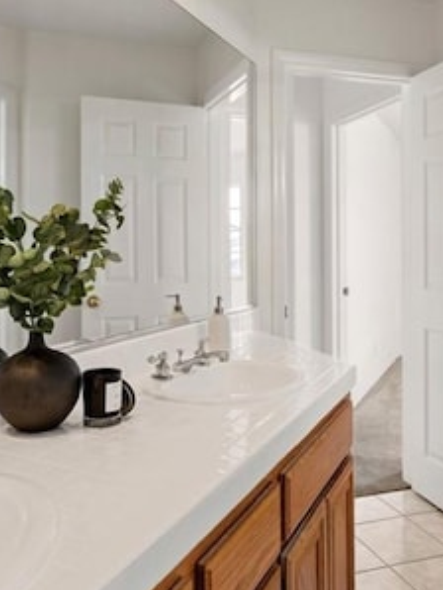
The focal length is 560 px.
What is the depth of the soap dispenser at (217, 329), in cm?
182.5
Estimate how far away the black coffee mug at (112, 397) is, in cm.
110.8
